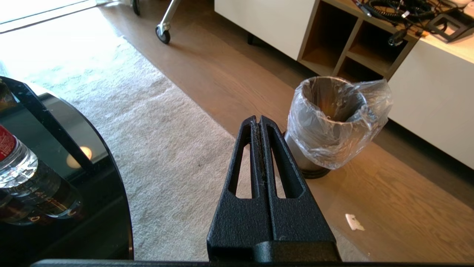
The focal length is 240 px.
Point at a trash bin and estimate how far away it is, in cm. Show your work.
Location: (346, 123)
Edges: (287, 126), (379, 130)
Size in pixels = √((379 − 287)² + (130 − 126)²) = 92 px
Real size ≈ 25.5 cm
Depth = focal length × real size / size in pixels = 240 × 25.5 / 92 = 66.5 cm
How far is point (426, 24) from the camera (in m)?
0.751
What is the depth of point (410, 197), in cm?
87.0
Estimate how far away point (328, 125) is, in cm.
65.1
